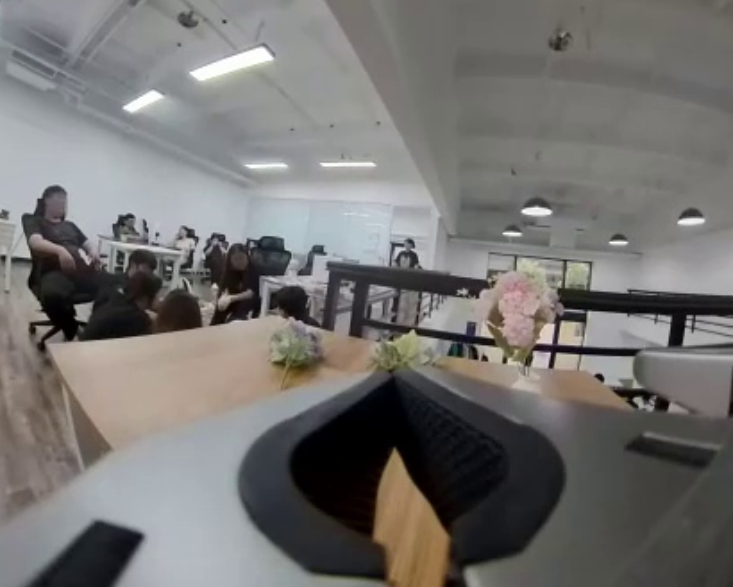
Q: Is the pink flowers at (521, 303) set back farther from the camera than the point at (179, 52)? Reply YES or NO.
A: NO.
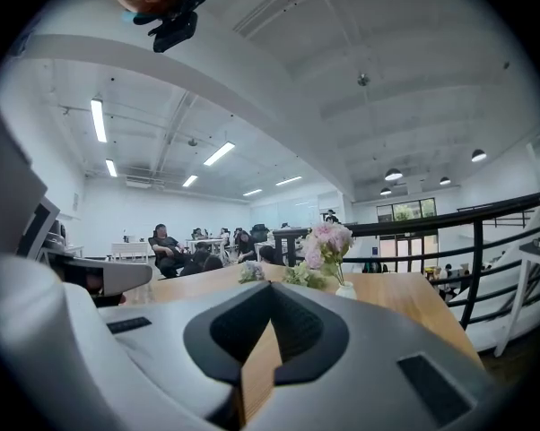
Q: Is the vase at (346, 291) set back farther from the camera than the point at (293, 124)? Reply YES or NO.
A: NO.
